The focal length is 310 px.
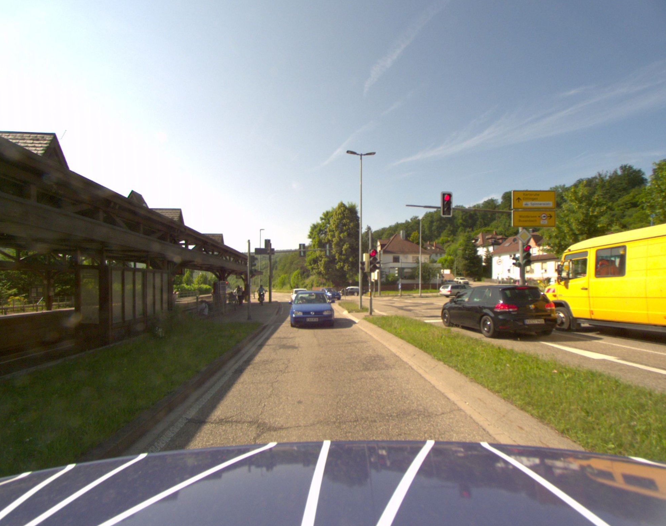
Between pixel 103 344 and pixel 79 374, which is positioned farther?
pixel 103 344

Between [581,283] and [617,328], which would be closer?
[617,328]

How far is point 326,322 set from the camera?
11.9m

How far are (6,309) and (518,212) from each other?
33.8 meters

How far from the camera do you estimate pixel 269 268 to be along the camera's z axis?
3113cm

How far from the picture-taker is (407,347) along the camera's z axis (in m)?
7.20

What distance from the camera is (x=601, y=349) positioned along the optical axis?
7176 mm

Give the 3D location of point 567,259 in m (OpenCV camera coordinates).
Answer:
(6.91, -0.06, 9.22)

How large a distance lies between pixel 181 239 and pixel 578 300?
16979 mm

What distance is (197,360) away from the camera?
657cm

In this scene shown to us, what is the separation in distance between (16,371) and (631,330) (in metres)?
15.0

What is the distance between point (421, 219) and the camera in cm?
3623

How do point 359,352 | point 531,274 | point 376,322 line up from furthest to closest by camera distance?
point 531,274
point 376,322
point 359,352

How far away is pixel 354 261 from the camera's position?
54750mm

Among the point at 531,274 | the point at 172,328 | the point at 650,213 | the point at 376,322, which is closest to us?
the point at 172,328

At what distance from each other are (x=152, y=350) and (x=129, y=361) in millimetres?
1061

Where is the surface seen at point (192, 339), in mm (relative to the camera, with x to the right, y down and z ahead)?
(-4345, 2355, 9172)

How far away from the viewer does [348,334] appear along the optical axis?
1045 cm

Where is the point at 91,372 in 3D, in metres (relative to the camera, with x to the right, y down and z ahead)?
(-4.54, 2.06, 5.49)

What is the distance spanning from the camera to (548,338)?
8.12 metres

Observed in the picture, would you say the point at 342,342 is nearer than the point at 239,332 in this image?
Yes

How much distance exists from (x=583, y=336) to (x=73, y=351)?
1556 cm

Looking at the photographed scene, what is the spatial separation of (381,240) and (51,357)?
61.4 metres
